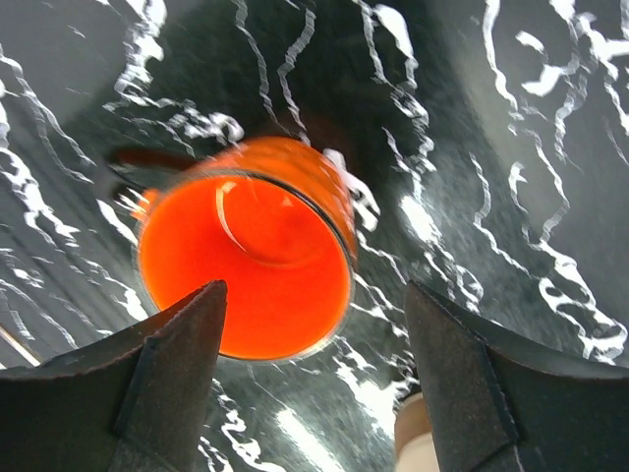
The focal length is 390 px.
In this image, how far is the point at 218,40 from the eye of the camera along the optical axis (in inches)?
7.71

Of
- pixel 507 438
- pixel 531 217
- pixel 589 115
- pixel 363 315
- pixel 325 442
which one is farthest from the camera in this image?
pixel 325 442

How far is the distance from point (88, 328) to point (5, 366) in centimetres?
9.6

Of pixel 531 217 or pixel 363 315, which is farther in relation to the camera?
pixel 363 315

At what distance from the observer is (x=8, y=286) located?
27.7cm

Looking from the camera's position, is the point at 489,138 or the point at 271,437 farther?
the point at 271,437

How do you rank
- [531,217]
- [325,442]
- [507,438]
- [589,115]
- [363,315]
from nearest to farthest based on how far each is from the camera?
[507,438], [589,115], [531,217], [363,315], [325,442]

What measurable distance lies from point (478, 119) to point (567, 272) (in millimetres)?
111

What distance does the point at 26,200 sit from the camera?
0.805 ft

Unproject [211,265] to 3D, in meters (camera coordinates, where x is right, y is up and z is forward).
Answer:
(-0.057, -0.014, 0.207)

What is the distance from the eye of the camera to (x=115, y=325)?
28.3 centimetres

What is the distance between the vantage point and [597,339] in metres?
0.247

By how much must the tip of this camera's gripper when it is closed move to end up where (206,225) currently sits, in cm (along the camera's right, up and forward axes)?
(-5.9, 2.7, 6.2)

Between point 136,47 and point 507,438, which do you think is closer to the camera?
point 507,438

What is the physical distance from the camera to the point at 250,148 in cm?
18.6

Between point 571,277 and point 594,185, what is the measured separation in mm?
58

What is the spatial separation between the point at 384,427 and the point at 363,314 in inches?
4.25

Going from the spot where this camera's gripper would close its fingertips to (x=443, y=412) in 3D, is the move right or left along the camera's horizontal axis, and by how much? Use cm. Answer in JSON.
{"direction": "right", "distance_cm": 3.6}

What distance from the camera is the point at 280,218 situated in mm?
229

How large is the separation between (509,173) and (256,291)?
0.154 m

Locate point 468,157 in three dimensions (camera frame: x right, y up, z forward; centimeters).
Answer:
(8.1, 4.5, 20.8)

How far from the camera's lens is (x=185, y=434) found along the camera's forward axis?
4.19 inches

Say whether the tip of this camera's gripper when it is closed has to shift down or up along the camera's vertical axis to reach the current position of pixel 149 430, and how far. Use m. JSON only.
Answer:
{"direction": "down", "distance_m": 0.023}

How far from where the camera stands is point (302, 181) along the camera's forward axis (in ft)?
0.484

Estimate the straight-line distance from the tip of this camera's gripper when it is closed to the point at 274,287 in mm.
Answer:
76

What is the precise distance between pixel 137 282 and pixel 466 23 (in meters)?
0.251

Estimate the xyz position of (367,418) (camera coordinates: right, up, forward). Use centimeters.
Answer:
(3.8, -13.8, 29.7)
